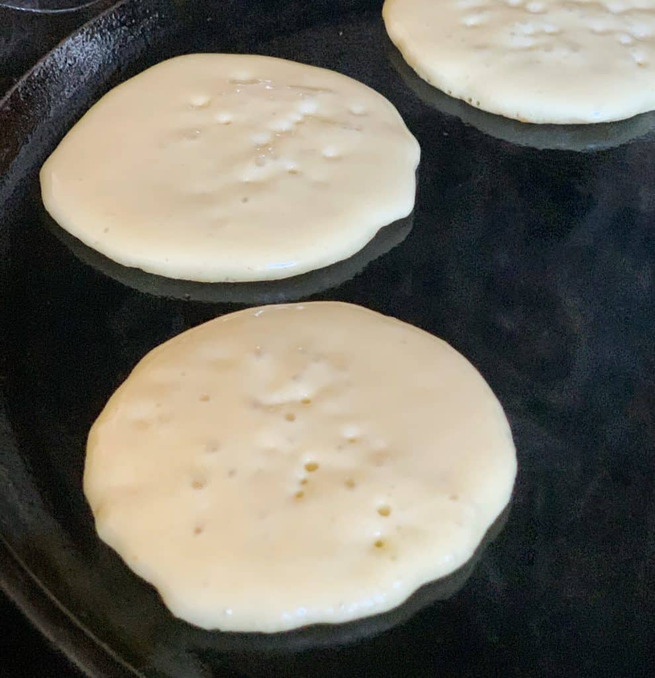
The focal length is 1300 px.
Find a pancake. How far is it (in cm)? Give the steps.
Position in the image: (297, 468)
Endpoints: (84, 488), (511, 441)
Size in the image = sqrt((511 - 84)^2 + (488 - 441)^2) = 430 px
Actual size ≈ 11.3 cm
Distance from the camera = focal length * actual size / size in the image = 1300 * 11.3 / 430 = 34.2 cm
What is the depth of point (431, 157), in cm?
43.2
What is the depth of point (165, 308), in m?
0.39
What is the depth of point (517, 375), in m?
0.38
